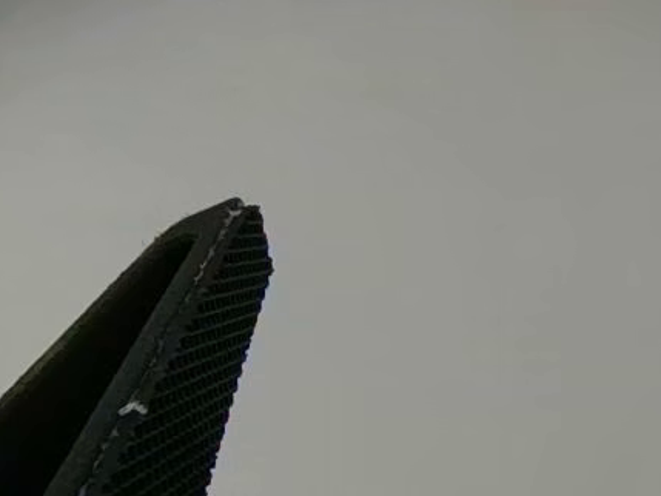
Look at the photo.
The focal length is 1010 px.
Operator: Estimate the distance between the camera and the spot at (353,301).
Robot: 33.5 centimetres
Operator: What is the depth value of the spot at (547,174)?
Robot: 37.9 centimetres
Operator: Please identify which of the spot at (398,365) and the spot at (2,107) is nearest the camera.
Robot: the spot at (398,365)
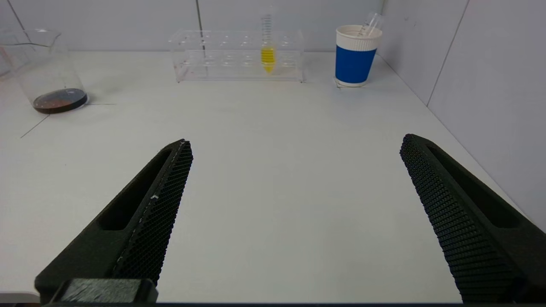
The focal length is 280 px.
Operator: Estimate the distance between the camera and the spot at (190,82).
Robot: 51.7 centimetres
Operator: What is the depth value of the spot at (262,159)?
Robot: 34.1 centimetres
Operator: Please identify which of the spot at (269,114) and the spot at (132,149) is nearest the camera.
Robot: the spot at (132,149)
